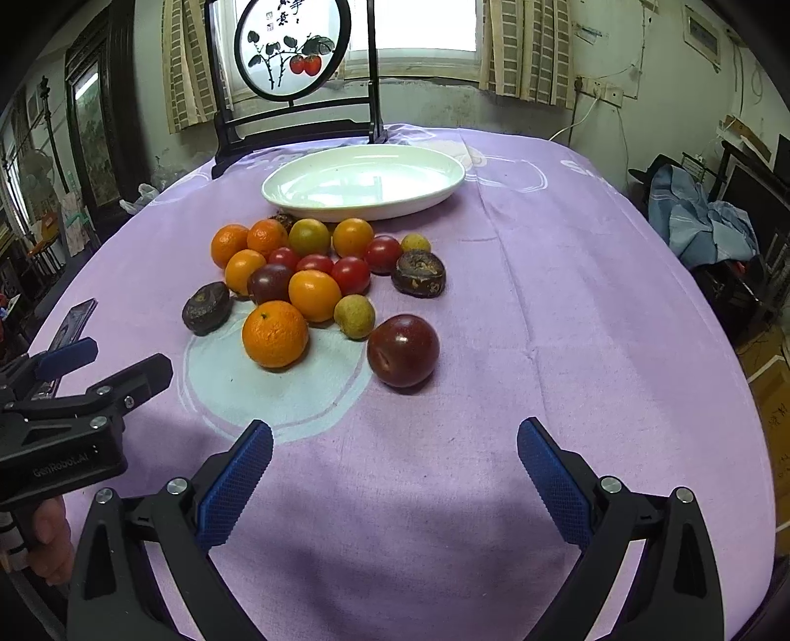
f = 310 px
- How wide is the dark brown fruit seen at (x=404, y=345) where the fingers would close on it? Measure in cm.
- 4.1 cm
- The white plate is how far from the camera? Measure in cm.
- 38.0 cm
